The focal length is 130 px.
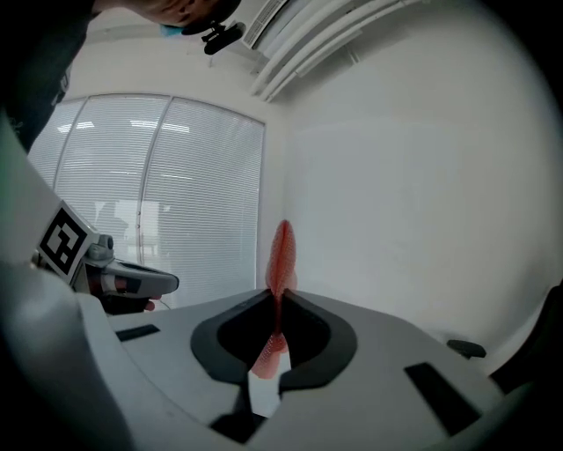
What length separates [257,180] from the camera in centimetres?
137.4

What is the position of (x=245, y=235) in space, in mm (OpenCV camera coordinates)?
(-361, 112, 1310)

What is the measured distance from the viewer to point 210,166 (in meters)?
1.085

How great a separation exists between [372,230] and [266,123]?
159.5 centimetres

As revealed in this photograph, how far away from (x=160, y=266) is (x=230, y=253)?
636 millimetres

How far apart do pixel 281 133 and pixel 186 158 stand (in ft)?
3.743

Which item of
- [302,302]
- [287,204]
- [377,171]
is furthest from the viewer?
[287,204]

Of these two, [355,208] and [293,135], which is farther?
[293,135]

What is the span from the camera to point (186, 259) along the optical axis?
38.25 inches

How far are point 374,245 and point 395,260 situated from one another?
0.150m

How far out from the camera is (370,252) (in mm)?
710

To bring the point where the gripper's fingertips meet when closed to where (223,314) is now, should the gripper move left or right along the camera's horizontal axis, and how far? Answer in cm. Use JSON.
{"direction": "left", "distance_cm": 2.5}

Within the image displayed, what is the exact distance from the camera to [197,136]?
0.988 meters

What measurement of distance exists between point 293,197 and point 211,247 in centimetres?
92.5

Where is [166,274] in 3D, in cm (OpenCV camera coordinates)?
(-16.3, 7.1, 14.7)

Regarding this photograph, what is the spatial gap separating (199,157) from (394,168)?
4.892ft

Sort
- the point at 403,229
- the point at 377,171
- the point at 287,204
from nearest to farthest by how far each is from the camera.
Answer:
1. the point at 403,229
2. the point at 377,171
3. the point at 287,204

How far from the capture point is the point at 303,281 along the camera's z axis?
1186mm

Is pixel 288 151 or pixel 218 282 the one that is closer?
pixel 218 282

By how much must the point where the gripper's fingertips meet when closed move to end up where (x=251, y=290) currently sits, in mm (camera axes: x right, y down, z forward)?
(-320, 652, 1212)

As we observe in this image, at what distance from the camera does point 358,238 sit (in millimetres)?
786

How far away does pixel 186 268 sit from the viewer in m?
0.971

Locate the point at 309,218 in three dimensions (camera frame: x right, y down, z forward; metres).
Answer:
(0.246, -0.050, 1.164)

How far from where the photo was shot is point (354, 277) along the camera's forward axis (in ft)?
2.571

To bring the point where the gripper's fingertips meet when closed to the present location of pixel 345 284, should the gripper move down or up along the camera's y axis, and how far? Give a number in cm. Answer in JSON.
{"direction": "down", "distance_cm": 36.5}

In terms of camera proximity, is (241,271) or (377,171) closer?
(377,171)

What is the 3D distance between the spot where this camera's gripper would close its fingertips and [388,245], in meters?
0.801
